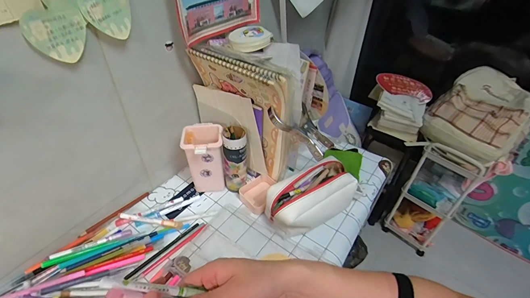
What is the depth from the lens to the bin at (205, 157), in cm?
60.2
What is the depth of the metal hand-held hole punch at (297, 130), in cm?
54.8
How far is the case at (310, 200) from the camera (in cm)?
58.2
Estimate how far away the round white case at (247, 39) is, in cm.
52.2
